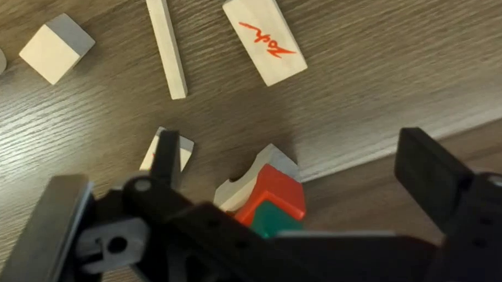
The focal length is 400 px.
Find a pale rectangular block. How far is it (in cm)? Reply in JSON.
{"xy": [252, 10], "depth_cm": 23.6}
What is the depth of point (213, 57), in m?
0.270
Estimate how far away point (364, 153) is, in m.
0.284
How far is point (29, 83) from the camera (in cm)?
29.5
